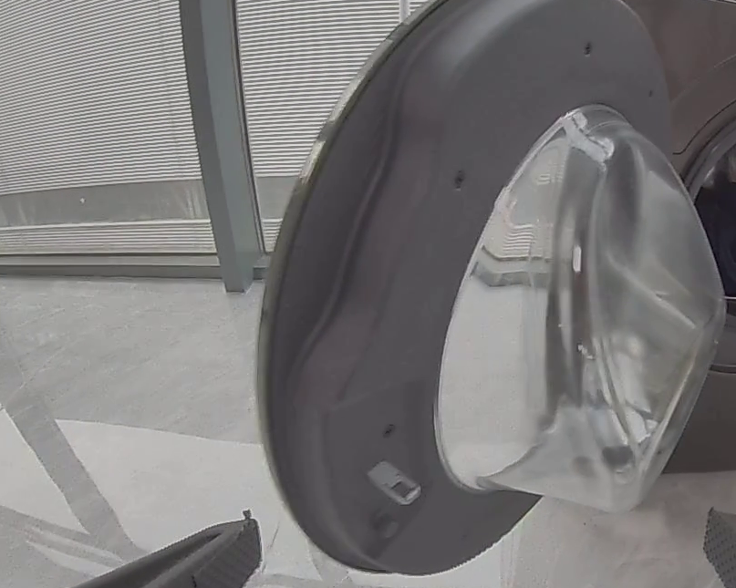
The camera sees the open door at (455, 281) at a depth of 21.5 cm.
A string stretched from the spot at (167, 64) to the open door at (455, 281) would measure 134.3 cm.
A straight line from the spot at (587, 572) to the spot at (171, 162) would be 145.4 cm long.
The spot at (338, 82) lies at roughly 120.0 cm from the camera.
